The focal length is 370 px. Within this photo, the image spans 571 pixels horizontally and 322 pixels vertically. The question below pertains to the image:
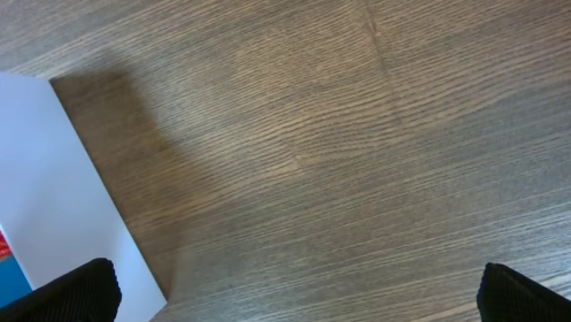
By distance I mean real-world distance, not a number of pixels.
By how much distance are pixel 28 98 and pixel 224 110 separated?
0.13m

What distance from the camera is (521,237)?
241mm

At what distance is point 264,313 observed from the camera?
27.2 cm

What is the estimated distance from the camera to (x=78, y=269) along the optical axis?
0.09 m

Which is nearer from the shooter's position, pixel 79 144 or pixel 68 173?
pixel 68 173

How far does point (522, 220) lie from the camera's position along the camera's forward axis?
240mm

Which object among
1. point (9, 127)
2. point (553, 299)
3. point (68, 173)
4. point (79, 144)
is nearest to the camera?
point (553, 299)

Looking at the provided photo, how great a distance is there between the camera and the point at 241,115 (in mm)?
261

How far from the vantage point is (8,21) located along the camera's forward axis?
0.925 ft

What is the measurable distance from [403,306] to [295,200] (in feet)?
0.34

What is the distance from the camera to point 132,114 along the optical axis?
10.77 inches

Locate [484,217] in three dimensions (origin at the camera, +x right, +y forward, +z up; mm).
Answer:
(132, 243, -38)

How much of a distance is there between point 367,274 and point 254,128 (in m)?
0.13

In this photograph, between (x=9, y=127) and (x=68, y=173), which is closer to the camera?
(x=9, y=127)

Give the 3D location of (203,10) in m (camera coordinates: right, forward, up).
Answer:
(-0.057, 0.259, 0.106)

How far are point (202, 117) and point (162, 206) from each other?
7.1 cm

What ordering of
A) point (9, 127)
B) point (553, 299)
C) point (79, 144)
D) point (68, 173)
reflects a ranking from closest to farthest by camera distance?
point (553, 299) → point (9, 127) → point (68, 173) → point (79, 144)

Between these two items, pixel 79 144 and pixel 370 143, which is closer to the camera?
pixel 370 143

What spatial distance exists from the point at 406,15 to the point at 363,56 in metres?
0.04

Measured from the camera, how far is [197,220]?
27.3cm

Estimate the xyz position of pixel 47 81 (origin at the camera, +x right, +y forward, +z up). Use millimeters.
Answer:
(-177, 278, 60)

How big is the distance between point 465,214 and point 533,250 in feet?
0.16

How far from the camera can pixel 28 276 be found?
7.81 inches
